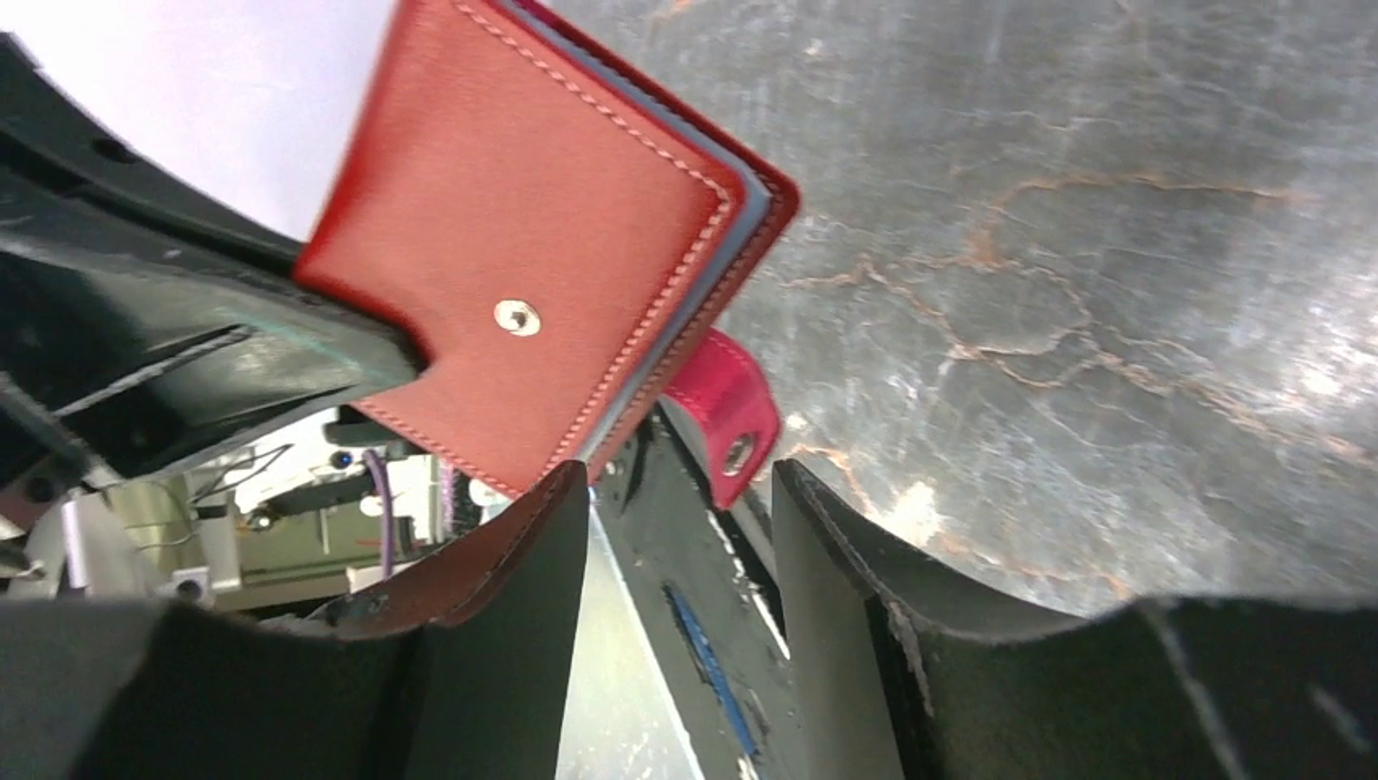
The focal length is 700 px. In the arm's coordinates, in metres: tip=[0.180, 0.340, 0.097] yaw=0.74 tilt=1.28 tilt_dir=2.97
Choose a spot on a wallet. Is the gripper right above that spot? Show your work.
Wallet: pixel (553, 220)
Spot straight below the gripper: (976, 452)
Offset right in the image ≈ 0.005 m (as if seen from straight overhead; perspective puts the point's pixel left of the landing spot)
Offset up in the image ≈ 0.050 m
Image right, in the arm's axes = (cos(yaw), sin(yaw)) = (cos(0.74), sin(0.74)) = (0.738, 0.674)
Image up, in the arm's axes = (-sin(yaw), cos(yaw)) = (-0.674, 0.738)
Move = offset right × image right + offset up × image up = 0.005 × (0.738, 0.674) + 0.050 × (-0.674, 0.738) = (-0.030, 0.040) m
Goal = tip + move = (0.180, 0.340) + (-0.030, 0.040) = (0.150, 0.380) m
Distance to move = √((-0.030)² + 0.040²) = 0.050 m
Lined up (within 0.02 m)? 0.050 ≥ 0.02, so no
